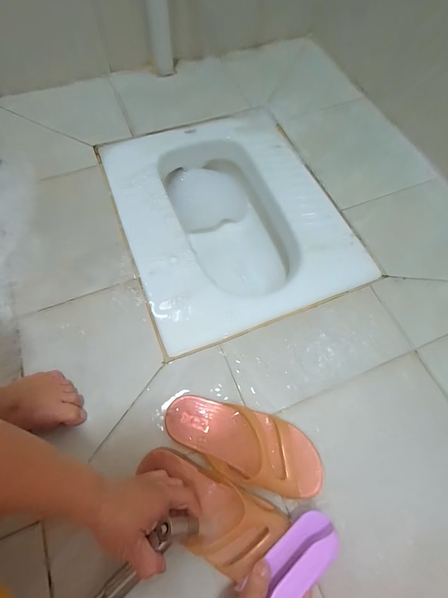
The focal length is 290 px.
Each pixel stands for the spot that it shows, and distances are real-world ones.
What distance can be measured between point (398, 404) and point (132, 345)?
1.443 feet

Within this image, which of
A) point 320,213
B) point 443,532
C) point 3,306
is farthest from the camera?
point 320,213

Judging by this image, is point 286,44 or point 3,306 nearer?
point 3,306

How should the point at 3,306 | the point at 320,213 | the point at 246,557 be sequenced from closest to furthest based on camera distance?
1. the point at 246,557
2. the point at 3,306
3. the point at 320,213

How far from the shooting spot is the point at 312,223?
0.612 m

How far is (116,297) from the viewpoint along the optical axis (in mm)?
512

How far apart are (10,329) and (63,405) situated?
0.182 m

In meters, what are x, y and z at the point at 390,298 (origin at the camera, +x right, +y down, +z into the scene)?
(0.305, 0.000, 0.532)

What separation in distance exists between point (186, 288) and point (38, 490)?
1.164 ft

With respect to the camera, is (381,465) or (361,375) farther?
(361,375)

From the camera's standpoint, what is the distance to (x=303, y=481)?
1.312 feet

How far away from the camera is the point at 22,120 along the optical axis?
70.5 cm

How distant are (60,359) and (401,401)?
54.4 cm

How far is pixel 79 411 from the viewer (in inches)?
16.47

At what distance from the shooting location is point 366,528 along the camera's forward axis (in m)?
0.384

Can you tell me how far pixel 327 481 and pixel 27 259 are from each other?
620mm

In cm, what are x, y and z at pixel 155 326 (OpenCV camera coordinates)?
(-12.2, 4.9, 51.4)

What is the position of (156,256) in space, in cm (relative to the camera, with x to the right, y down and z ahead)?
(-12.6, -7.9, 54.2)

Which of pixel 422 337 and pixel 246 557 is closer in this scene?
pixel 246 557

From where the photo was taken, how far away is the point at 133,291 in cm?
51.7

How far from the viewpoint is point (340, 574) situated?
367 mm

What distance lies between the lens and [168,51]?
0.697 metres

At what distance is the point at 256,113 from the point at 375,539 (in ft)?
2.824
